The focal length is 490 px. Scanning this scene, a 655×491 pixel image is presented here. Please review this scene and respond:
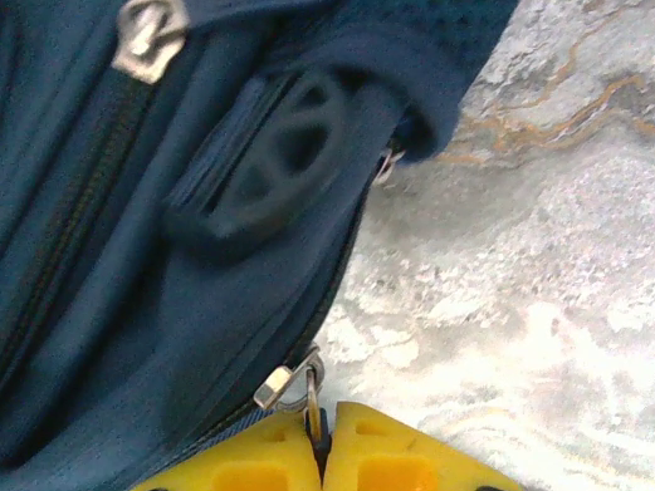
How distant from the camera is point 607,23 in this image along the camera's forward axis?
0.15m

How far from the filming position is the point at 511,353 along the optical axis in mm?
158

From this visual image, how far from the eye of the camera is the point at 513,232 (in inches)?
6.22

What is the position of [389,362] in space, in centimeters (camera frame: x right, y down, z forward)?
(2.0, 3.9, 16.4)

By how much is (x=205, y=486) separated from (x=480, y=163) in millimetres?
129

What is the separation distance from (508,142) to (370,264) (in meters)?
0.06

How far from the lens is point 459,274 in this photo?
16.1 centimetres

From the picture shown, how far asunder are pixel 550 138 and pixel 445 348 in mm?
75

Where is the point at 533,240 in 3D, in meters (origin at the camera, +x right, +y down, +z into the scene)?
(0.066, -0.002, 0.157)

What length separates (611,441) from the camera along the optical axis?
15.3cm

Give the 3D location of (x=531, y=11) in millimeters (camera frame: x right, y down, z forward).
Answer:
(65, -75, 157)

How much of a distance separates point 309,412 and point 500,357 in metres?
0.09

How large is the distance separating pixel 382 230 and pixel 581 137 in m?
0.07

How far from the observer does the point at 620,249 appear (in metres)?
0.15

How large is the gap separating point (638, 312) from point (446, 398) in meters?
0.07

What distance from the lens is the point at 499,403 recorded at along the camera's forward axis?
0.16 meters

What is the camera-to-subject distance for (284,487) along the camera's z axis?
0.07m

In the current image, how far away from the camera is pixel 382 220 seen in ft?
0.54
